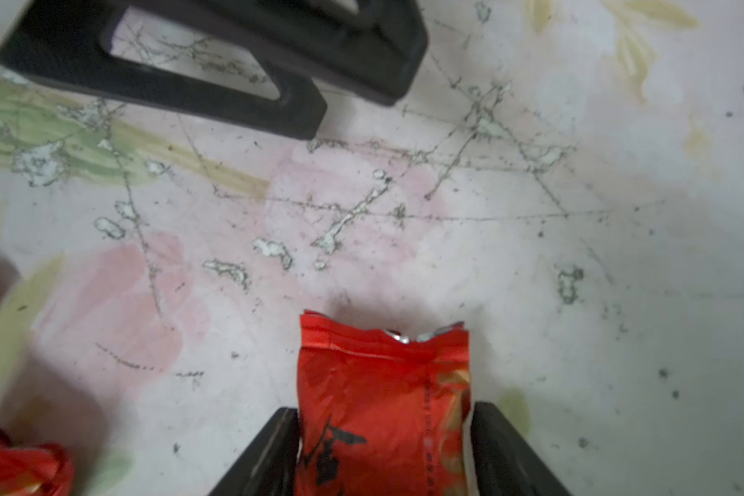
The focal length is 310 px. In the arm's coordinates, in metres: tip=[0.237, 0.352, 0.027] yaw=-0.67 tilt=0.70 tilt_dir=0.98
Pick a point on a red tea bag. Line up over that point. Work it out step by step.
Red tea bag: pixel (382, 386)
Where the gripper would land: (383, 421)
Error right in the picture ≈ 0.000 m
Error up in the picture ≈ 0.011 m
Picture right, in the arm's axes = (cos(yaw), sin(yaw)) = (cos(-0.67), sin(-0.67)) = (0.784, -0.621)
Picture up, in the arm's axes = (-sin(yaw), cos(yaw)) = (0.621, 0.784)
Move = error right × picture right + error up × picture up = 0.000 × (0.784, -0.621) + 0.011 × (0.621, 0.784) = (0.007, 0.009) m
New position = tip + move = (0.237, 0.352) + (0.007, 0.009) = (0.244, 0.361) m
Distance to move = √(0.007² + 0.009²) = 0.011 m
Lined up already (within 0.02 m)? 0.011 < 0.02, so yes
